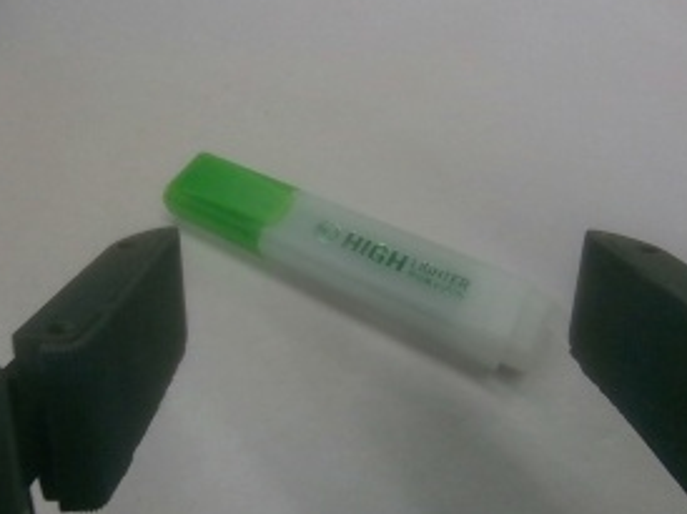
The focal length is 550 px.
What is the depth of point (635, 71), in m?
0.202
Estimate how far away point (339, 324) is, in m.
0.154
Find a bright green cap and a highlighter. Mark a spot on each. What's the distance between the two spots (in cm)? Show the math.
Bright green cap: at (221, 196), depth ~ 16.6 cm
Highlighter: at (472, 309), depth ~ 13.8 cm
Difference across the image ~ 7.5 cm
Depth difference = 16.6 - 13.8 = 2.8 cm
Total distance = sqrt(difference across the image**2 + depth difference**2) = sqrt(7.5**2 + 2.8**2) = 8.0 cm
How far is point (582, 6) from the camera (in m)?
0.228
